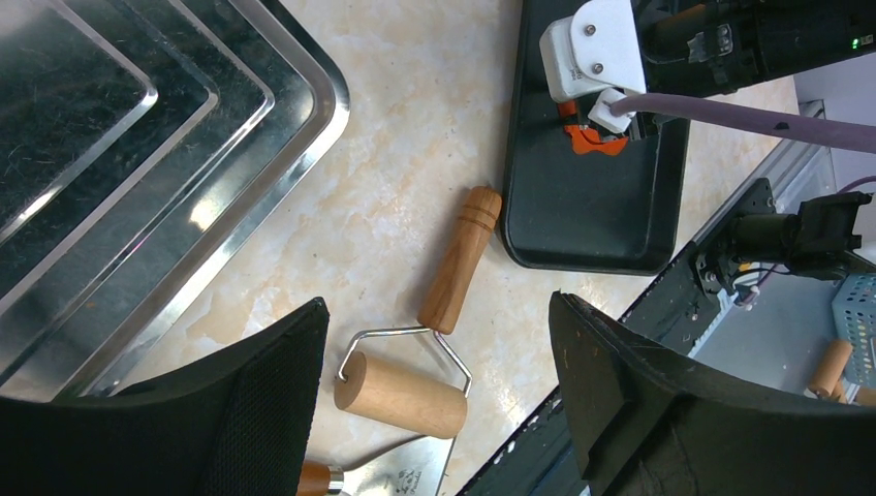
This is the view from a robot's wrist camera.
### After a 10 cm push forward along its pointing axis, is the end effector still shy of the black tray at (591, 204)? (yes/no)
Yes.

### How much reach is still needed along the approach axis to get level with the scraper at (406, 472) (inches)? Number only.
0.4

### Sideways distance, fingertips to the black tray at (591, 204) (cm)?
right 14.4

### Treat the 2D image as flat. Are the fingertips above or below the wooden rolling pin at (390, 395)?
Above.

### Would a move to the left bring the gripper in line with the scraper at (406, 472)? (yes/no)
Yes.

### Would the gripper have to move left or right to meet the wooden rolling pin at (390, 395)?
left

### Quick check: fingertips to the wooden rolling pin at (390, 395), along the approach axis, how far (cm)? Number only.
3.6

